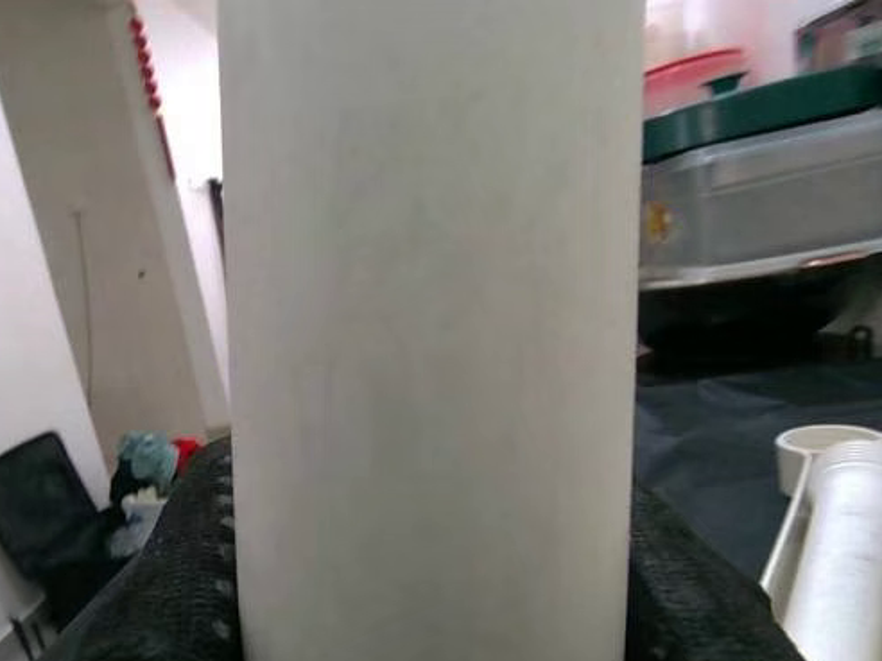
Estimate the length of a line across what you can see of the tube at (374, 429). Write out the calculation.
Real size ≈ 3.3 cm
Edge pixels: (232, 429), (631, 429)
Size in pixels = 631 − 232 = 399 px
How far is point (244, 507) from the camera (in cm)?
6.1
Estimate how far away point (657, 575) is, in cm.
6.4
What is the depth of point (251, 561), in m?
0.061
